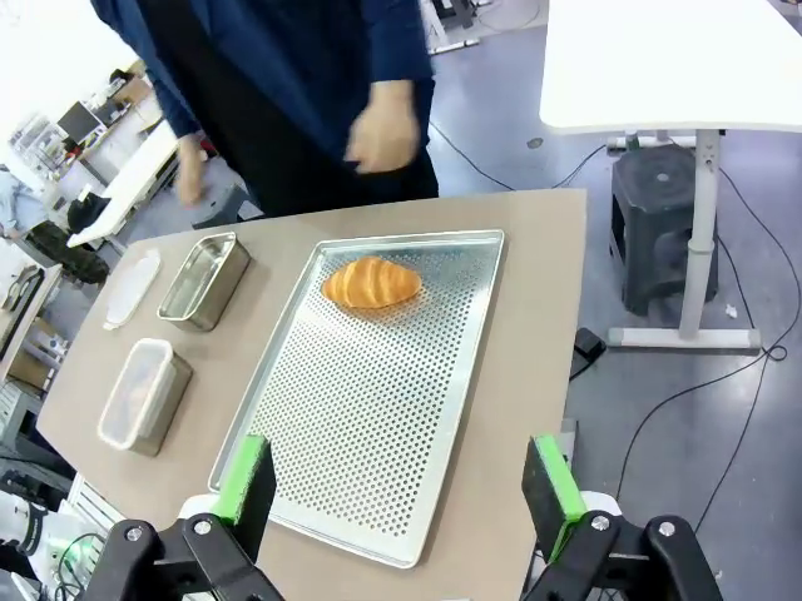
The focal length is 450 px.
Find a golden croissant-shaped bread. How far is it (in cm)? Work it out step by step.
Pixel: (371, 282)
Edge pixels: (370, 257), (370, 307)
Size in the image = 307 − 257 = 50 px
True size ≈ 6.4 cm
Depth = focal length × true size ÷ size in the image = 450 × 6.4 ÷ 50 = 57.6 cm
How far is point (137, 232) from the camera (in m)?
3.264
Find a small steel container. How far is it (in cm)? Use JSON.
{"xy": [198, 309], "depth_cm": 68.2}
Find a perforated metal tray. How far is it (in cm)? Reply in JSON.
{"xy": [355, 395], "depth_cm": 52.2}
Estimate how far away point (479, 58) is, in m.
2.776
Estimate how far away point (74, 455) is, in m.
0.717
